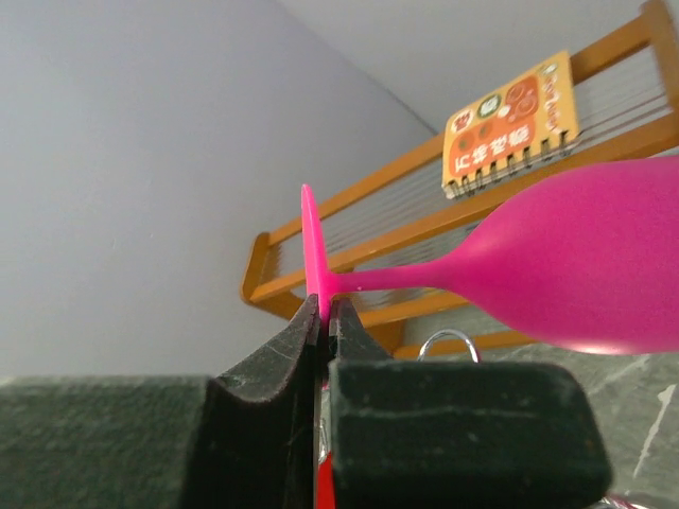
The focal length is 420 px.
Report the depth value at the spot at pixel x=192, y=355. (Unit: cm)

Somewhere near 70.4 cm.

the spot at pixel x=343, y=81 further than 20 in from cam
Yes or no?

yes

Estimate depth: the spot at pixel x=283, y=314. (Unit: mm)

Somewhere near 580 mm.

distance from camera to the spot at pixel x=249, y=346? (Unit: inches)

The spot at pixel x=249, y=346 sits about 29.5 in away.

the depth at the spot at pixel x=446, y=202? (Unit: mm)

Approximately 340 mm.

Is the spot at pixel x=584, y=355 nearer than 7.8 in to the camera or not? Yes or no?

no

